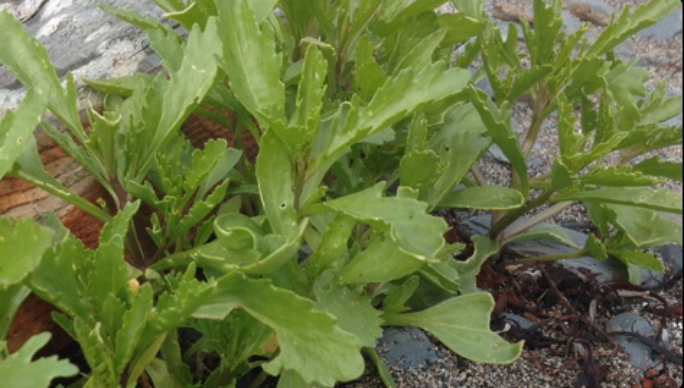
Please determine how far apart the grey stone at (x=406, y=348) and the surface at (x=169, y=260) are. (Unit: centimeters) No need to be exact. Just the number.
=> 13
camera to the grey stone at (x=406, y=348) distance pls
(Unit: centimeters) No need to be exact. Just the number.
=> 65
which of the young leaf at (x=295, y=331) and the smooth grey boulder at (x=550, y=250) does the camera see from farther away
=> smooth grey boulder
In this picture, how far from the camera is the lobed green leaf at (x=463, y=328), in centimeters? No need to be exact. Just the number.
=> 60
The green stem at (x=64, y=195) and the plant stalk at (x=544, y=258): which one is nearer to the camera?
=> green stem
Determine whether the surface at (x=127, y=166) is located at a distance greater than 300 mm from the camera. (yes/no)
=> yes
